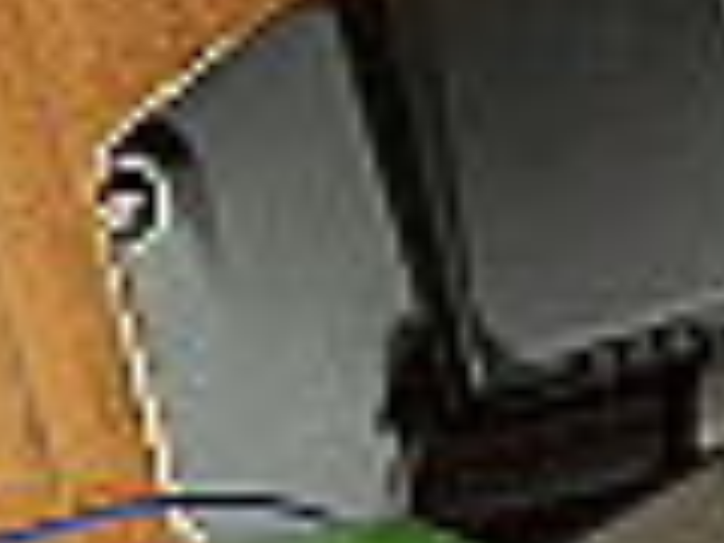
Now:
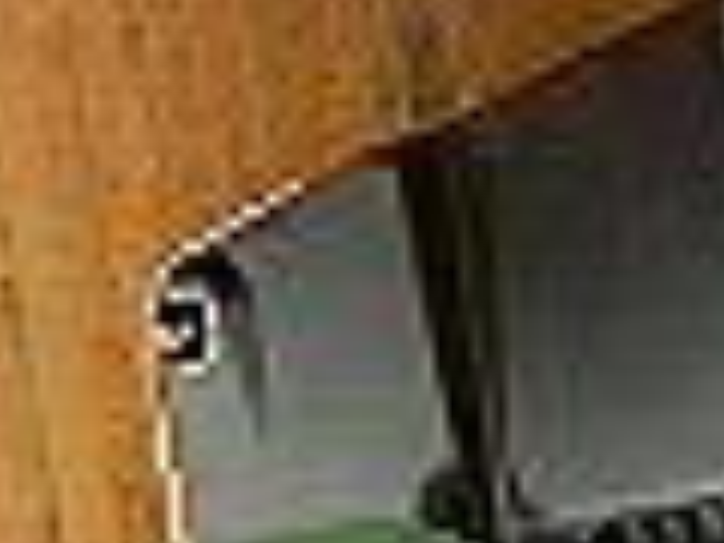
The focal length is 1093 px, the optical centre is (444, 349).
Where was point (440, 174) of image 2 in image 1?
[381, 14]
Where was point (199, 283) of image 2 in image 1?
[138, 152]
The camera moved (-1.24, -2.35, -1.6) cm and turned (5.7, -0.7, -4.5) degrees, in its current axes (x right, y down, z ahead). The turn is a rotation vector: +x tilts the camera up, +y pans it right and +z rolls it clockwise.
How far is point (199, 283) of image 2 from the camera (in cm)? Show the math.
In image 1: (138, 152)
Lens distortion: small
Without the rotation = (138, 152) rotated by (-5.7, 0.7, 4.5) degrees = (168, 241)
Parallax in y = 241 − 283 = -42 px
Pixels from centre = 241 − 349 = -108 px
Depth = (focal length × move down − pixels from centre × move ahead) ÷ parallax = (1093 × (-2.35) − (-108) × (-1.6)) ÷ (-42) = (-2568.55 − 172.8) ÷ (-42) = -2741.35 ÷ (-42) = 65.3 cm
